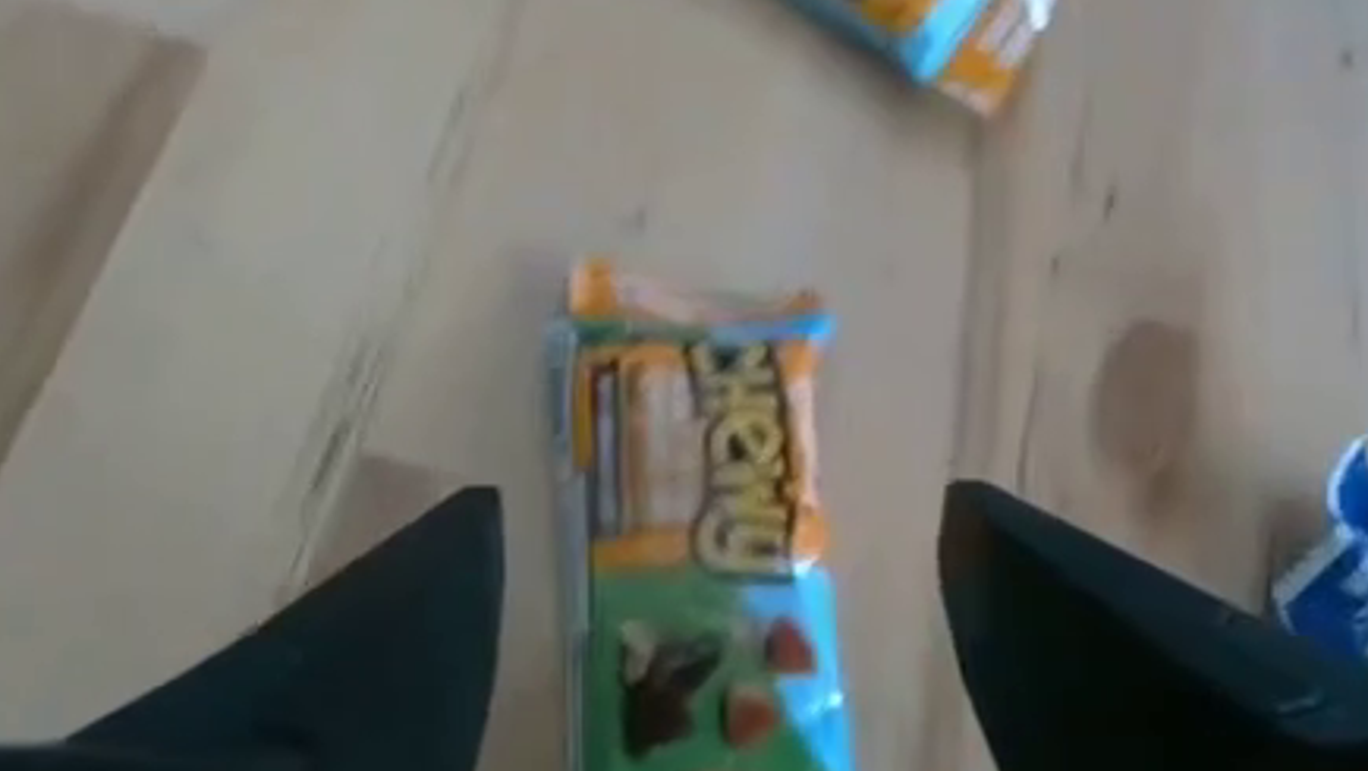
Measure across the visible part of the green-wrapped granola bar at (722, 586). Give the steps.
Real size ~ 3.3 cm
Endpoints: (564, 598), (831, 579)
Apparent size = sqrt((831 - 564)**2 + (598 - 579)**2) = 268 px
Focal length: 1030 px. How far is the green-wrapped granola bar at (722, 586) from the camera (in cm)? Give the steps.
Distance = focal length * real size / apparent size = 1030 * 3.3 / 268 = 12.7 cm
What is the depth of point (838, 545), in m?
0.141
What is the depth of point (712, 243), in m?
0.158
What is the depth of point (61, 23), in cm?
16.1
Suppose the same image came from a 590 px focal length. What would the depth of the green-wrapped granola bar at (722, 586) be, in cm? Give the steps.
Distance = focal length * real size / apparent size = 590 * 3.3 / 268 = 7.3 cm
